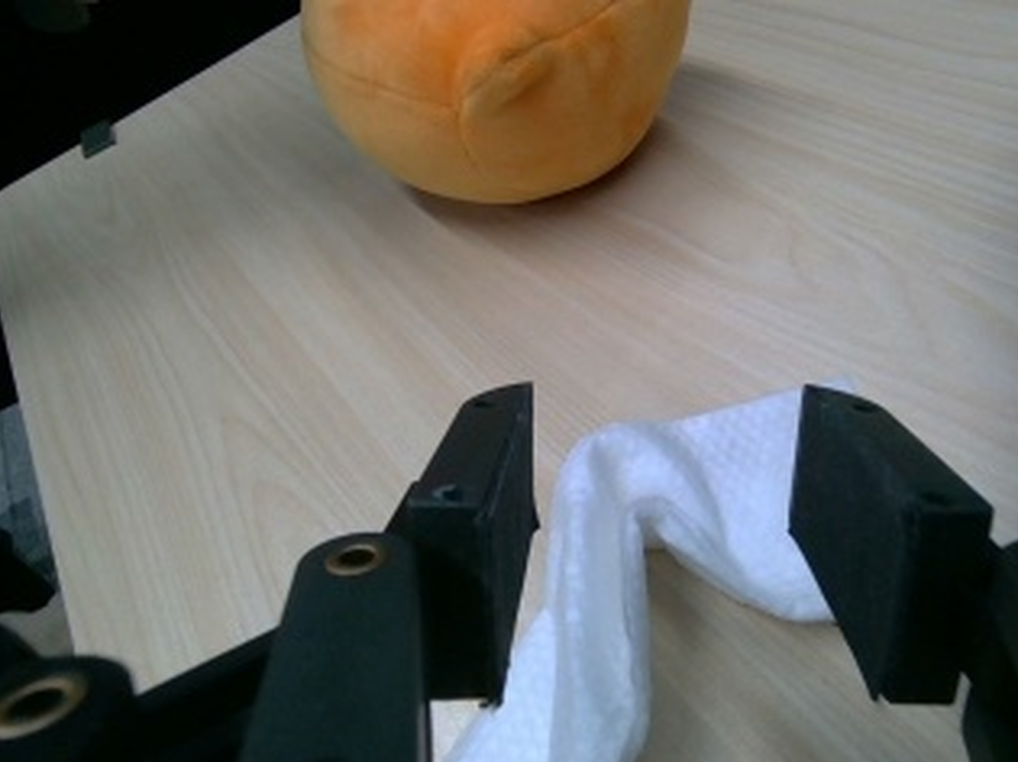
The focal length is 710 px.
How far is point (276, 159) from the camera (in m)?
0.378
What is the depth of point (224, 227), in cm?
34.6
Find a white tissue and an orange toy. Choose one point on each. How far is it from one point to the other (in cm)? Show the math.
White tissue: pixel (677, 485), depth ~ 17.1 cm
Orange toy: pixel (496, 95), depth ~ 21.4 cm
Gap across the image ~ 12.4 cm
Depth gap = 21.4 - 17.1 = 4.3 cm
Total distance = sqrt(gap across the image**2 + depth gap**2) = sqrt(12.4**2 + 4.3**2) = 13.1 cm
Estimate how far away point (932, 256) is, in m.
0.210
